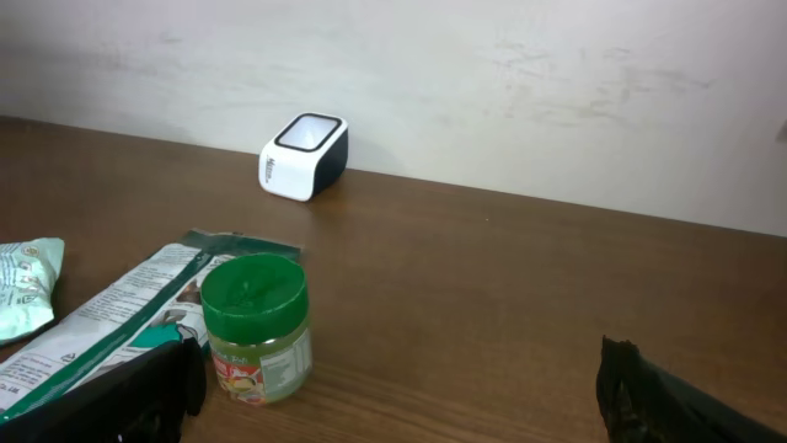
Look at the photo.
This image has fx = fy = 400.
<question>If something were placed exactly halfway between the pale green pouch and the green-lidded jar, would it appear to the left of the pale green pouch? Return JSON.</question>
<answer>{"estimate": "no"}</answer>
<question>If every pixel's x is replaced by the image width minus x, which side of the green-lidded jar does the pale green pouch land on, left or right? Return JSON.</question>
<answer>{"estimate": "right"}</answer>
